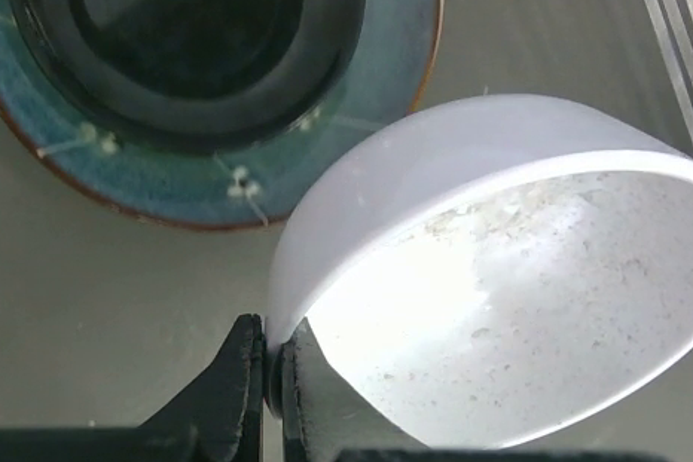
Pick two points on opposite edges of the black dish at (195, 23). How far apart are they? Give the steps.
Actual size ≈ 14.4 cm
Edges: (20, 25), (360, 25)
Size in pixels = 360 − 20 = 340 px
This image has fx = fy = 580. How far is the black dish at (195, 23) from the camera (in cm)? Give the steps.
Depth = focal length × actual size ÷ size in pixels = 580 × 14.4 ÷ 340 = 24.6 cm
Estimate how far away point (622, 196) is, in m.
0.14
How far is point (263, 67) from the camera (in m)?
0.26
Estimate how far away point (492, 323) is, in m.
0.18
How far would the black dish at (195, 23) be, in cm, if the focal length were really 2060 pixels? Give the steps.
Depth = focal length × actual size ÷ size in pixels = 2060 × 14.4 ÷ 340 = 87.2 cm
